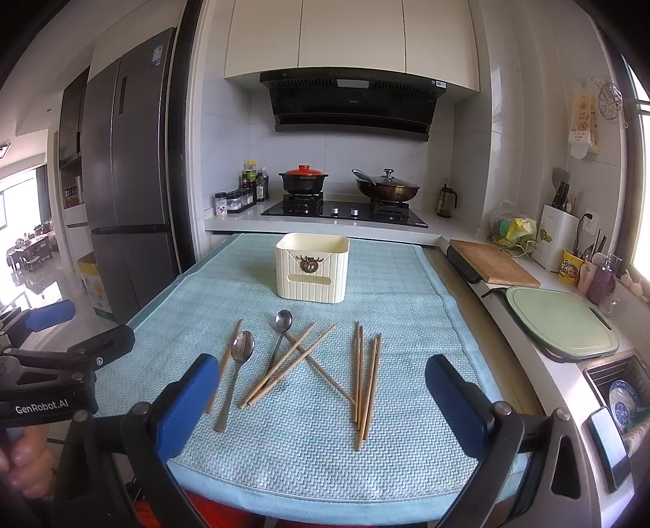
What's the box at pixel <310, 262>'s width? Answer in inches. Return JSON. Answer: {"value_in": 6.2}
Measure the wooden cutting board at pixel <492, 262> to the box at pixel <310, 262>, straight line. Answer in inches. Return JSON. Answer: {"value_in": 22.2}
